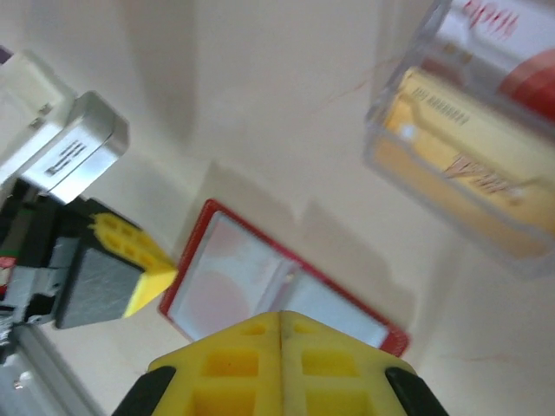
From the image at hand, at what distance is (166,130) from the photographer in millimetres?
264

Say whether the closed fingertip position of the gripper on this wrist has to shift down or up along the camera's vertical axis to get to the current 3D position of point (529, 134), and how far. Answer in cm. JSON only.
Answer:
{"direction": "up", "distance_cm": 6.0}

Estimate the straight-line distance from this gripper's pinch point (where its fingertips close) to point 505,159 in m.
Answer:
0.112

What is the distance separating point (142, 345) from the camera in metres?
0.285

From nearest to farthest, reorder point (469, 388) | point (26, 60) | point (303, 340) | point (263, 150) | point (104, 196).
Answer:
point (303, 340) < point (26, 60) < point (469, 388) < point (263, 150) < point (104, 196)

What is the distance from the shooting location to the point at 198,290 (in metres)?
0.246

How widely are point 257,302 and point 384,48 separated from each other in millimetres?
171

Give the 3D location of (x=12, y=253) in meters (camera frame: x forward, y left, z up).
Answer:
(0.150, 0.117, -0.020)

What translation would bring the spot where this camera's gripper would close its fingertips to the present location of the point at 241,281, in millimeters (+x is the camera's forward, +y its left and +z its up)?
(134, 24, -15)

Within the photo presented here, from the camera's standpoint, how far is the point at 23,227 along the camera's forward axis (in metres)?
0.164

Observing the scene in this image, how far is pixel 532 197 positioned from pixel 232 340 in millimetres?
133

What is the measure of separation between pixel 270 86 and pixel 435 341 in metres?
0.182

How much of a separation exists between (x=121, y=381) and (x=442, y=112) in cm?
32.4

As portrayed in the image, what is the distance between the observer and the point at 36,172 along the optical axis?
0.480ft

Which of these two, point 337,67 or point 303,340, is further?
point 337,67

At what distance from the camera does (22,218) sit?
168mm

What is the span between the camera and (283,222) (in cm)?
22.2

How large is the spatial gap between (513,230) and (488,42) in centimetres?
8.1

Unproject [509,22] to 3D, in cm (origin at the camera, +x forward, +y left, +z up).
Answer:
(12.1, -8.4, 6.6)

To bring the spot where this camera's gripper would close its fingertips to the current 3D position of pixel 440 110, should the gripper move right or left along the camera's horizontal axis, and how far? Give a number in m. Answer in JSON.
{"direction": "right", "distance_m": 0.068}

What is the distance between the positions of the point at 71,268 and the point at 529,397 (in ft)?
0.787

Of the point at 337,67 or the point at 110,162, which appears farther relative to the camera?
the point at 337,67

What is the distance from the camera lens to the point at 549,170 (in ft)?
0.410

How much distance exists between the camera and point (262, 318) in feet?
0.279

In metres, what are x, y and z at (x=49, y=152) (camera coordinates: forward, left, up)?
(0.144, 0.097, 0.024)

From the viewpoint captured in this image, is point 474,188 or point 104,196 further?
point 104,196

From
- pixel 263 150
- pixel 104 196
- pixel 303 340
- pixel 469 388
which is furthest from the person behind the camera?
pixel 104 196
